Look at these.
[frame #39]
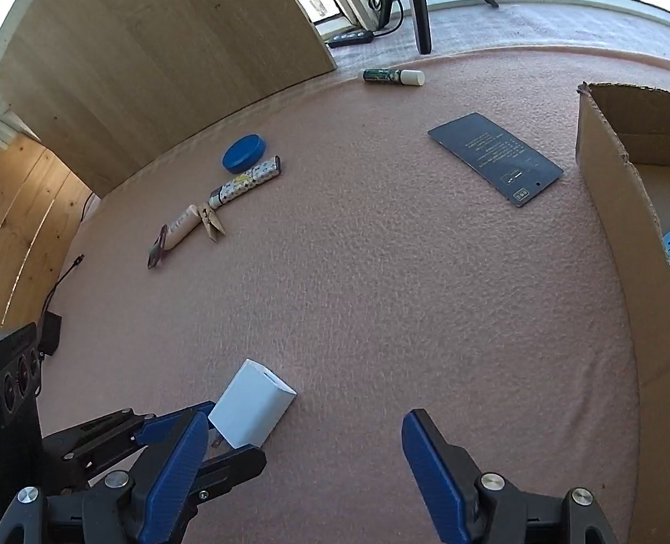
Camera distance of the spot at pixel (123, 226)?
Depth: 17.1 inches.
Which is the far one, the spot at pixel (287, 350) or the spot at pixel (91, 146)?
The spot at pixel (91, 146) is farther.
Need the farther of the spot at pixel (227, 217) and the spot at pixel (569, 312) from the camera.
The spot at pixel (227, 217) is more distant.
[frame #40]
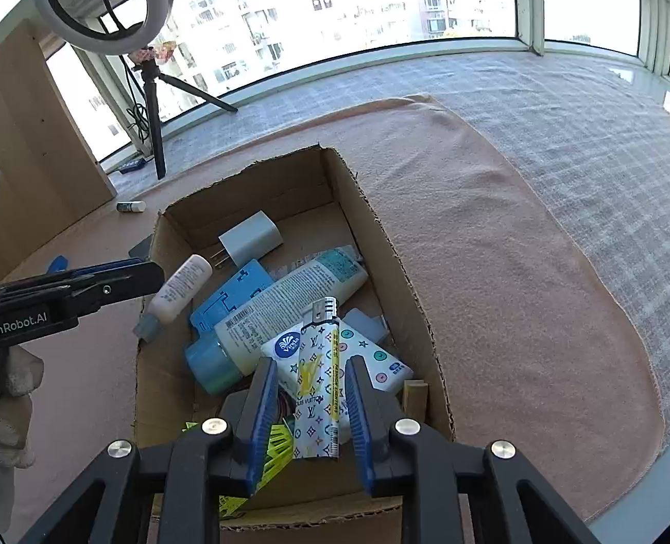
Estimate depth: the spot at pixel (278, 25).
Estimated at 18.1 inches.
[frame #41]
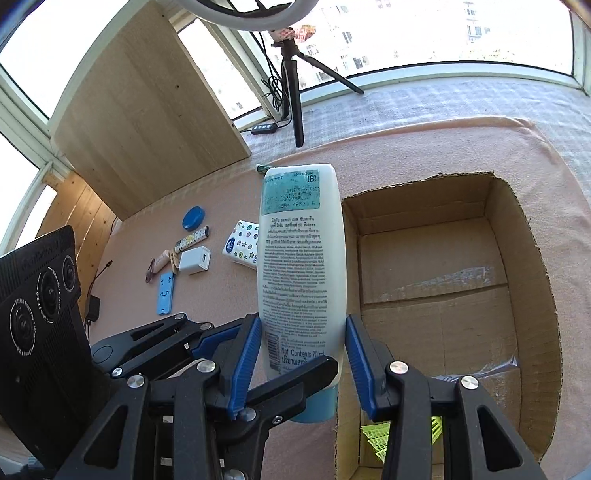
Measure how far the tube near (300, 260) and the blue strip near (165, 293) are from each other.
About 14.0 inches, straight-line.
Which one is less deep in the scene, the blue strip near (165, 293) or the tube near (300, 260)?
Looks like the tube.
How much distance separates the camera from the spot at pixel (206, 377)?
Its depth is about 2.7 inches.
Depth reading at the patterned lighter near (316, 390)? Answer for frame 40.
The depth is 4.3 inches.
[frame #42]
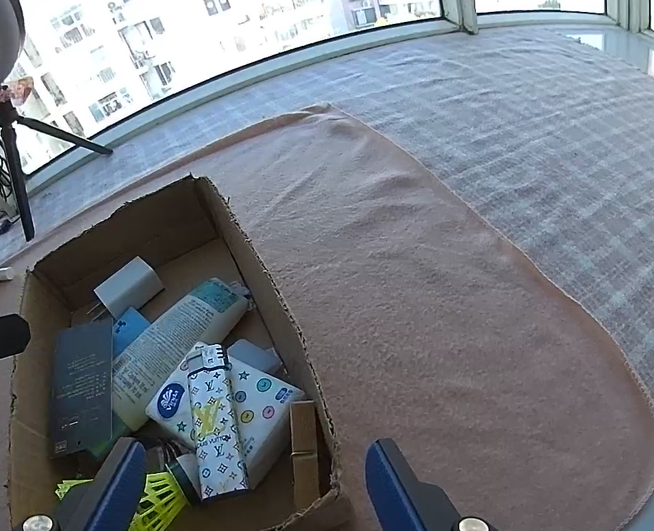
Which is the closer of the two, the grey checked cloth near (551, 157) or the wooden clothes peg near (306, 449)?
The nearer one is the wooden clothes peg.
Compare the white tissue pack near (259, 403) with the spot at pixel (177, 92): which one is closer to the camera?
The white tissue pack near (259, 403), it seems.
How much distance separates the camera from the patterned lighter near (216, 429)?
I'd estimate 6.8 inches.
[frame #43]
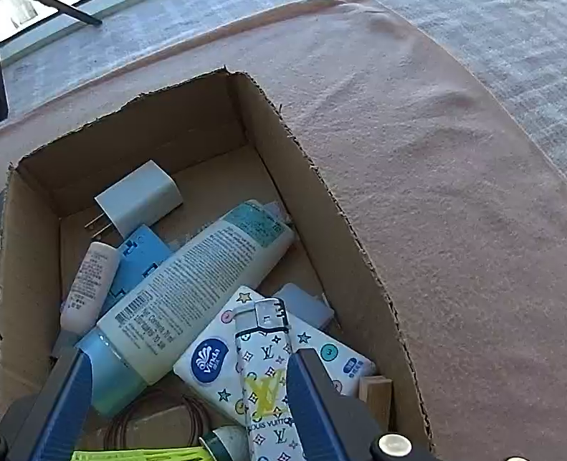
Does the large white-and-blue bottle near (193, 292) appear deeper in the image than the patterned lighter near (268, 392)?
yes
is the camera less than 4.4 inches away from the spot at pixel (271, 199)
no
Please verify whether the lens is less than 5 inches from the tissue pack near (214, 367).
no
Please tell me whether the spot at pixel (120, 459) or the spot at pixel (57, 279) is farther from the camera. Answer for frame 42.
the spot at pixel (57, 279)
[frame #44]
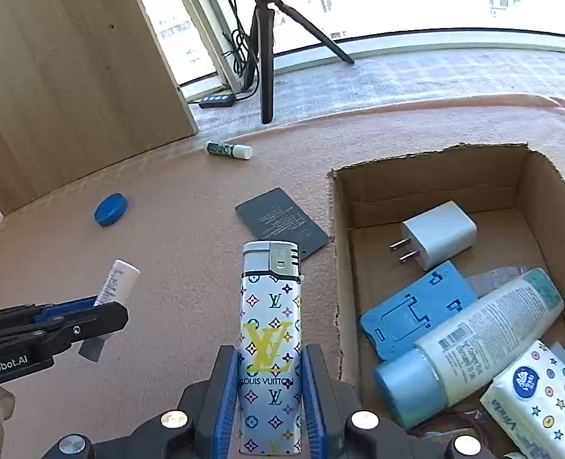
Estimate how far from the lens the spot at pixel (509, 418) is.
Roughly 4.9 inches from the viewpoint.
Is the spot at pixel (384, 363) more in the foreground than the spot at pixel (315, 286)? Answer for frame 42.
yes
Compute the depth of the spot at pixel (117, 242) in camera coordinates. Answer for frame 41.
The camera is 24.3 inches from the spot at pixel (117, 242).
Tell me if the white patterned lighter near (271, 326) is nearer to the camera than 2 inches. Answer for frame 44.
no
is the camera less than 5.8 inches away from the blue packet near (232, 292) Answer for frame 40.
no
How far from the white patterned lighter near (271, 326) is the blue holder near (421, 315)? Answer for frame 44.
Somewhere around 5.1 inches.
